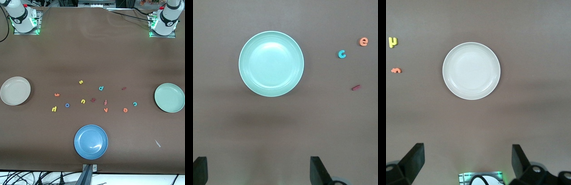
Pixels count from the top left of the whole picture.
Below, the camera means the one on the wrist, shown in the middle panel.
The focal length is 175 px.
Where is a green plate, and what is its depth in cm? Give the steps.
Pixel: (271, 64)
Opposite edges: (238, 64), (304, 64)
Apparent span = 304 - 238 = 66 px
Physical span ≈ 19.8 cm
Depth = focal length · physical span / apparent span = 175 · 19.8 / 66 = 52.5 cm
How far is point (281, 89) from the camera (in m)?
0.555
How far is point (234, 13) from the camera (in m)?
0.509
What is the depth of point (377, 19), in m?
0.528
